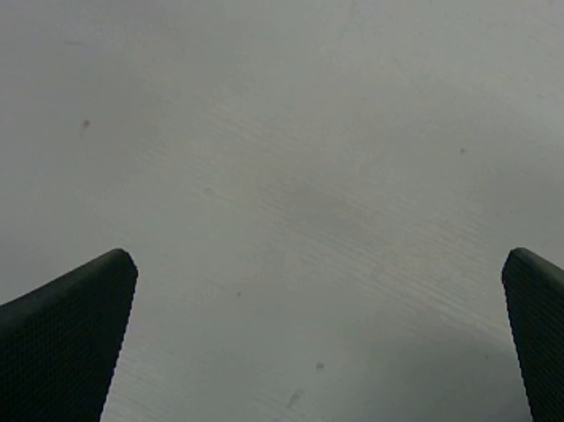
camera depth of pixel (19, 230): 14.0 in
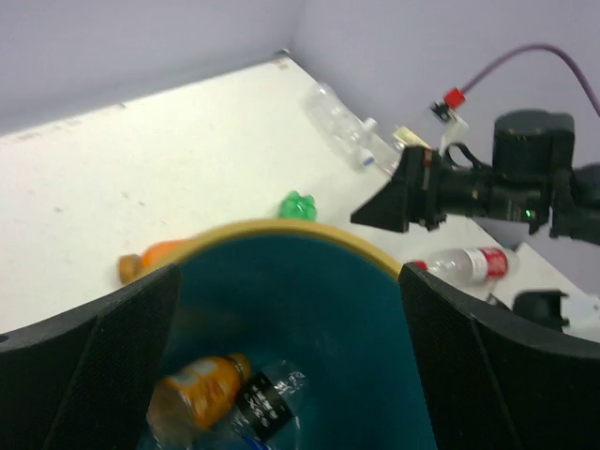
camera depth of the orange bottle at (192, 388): 14.1 in
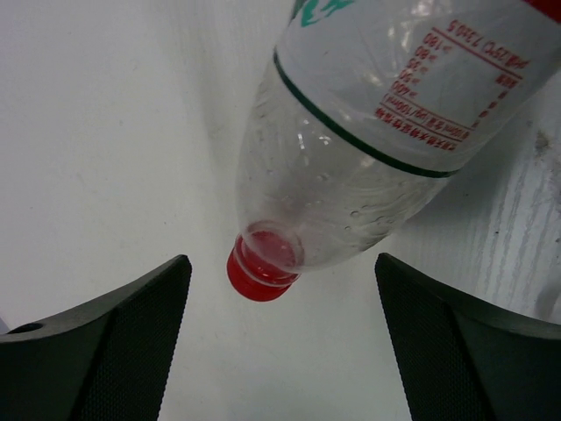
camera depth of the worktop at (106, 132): 8.0 in
